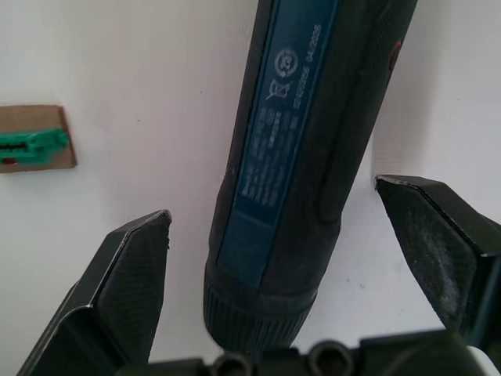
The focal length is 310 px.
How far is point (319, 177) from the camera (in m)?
0.078
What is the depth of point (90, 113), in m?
0.109
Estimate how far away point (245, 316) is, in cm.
9.0
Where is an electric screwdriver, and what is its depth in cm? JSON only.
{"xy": [322, 58], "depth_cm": 6.9}
